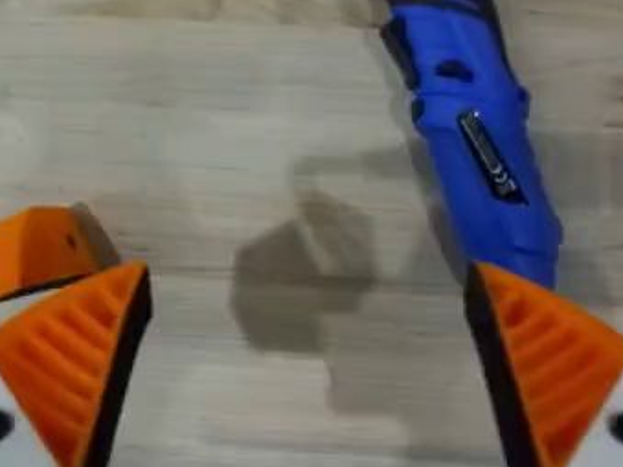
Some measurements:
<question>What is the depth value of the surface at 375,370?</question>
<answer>Depth: 36.6 centimeters.</answer>
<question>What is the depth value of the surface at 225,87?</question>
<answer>Depth: 36.4 centimeters.</answer>
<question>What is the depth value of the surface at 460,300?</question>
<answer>Depth: 36.1 centimeters.</answer>
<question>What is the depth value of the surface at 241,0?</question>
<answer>Depth: 36.2 centimeters.</answer>
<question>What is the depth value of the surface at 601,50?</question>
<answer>Depth: 35.2 centimeters.</answer>
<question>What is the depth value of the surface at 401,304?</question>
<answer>Depth: 36.4 centimeters.</answer>
